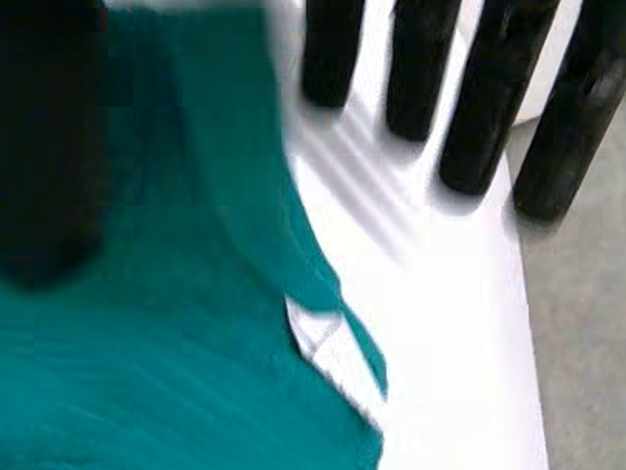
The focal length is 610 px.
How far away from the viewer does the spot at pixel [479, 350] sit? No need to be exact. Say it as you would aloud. Forty-nine centimetres
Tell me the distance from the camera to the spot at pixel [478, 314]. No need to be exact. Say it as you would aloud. Fifty-one centimetres
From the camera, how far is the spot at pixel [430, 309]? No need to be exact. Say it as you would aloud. Forty-one centimetres
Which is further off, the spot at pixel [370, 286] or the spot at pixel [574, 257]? The spot at pixel [574, 257]
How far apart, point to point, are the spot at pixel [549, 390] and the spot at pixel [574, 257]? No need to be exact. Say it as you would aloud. Seventeen centimetres
